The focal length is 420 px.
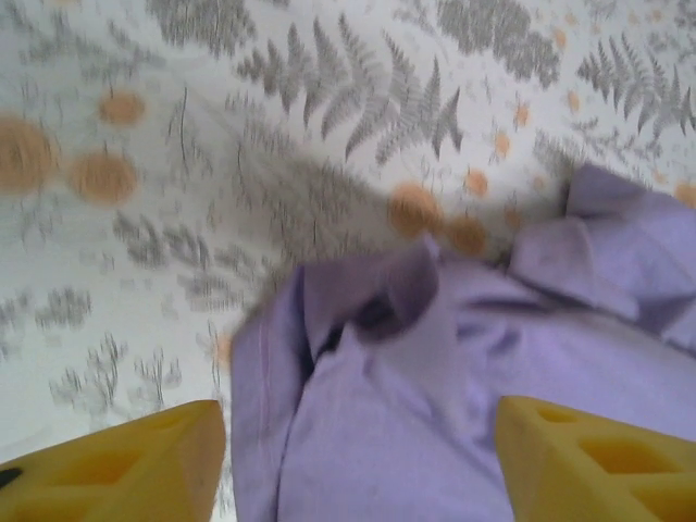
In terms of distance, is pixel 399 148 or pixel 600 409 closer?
pixel 600 409

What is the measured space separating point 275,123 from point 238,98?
0.97 inches

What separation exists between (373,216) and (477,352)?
10.9 cm

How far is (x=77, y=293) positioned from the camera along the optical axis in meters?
0.196

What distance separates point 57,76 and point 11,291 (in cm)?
10.8

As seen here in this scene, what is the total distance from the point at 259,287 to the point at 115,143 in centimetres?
10.3

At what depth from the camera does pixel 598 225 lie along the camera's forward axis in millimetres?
252

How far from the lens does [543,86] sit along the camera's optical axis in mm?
339

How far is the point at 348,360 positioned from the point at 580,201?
21.0cm

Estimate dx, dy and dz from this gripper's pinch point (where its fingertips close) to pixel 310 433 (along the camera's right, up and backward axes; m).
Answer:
(-0.023, -0.055, -0.126)

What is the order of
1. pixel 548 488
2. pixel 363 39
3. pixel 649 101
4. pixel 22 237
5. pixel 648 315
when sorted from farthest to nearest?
pixel 649 101 > pixel 363 39 > pixel 648 315 > pixel 22 237 > pixel 548 488

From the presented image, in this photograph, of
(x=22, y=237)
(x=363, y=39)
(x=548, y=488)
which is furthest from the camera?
(x=363, y=39)

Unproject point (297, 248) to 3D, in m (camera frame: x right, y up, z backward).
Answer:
(-0.031, 0.007, -0.239)

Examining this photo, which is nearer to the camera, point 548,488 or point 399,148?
point 548,488

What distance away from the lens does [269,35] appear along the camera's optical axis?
0.256 meters

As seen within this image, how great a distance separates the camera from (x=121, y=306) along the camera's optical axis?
20.1 cm

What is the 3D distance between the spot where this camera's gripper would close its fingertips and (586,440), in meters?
0.044

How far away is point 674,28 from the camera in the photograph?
0.427m

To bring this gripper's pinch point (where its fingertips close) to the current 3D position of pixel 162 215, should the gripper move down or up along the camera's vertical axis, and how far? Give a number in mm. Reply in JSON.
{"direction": "up", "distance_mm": 58}

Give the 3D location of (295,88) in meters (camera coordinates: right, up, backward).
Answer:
(-0.034, 0.105, -0.256)

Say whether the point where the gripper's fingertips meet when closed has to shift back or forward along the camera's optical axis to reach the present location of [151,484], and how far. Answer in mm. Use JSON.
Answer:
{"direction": "back", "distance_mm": 32}

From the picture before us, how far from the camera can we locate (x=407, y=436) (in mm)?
224

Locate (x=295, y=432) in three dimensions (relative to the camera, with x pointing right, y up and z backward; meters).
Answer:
(-0.029, -0.088, -0.218)

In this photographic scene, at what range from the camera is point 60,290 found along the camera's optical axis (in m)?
0.193

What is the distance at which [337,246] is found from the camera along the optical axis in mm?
248

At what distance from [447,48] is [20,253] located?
0.293 metres
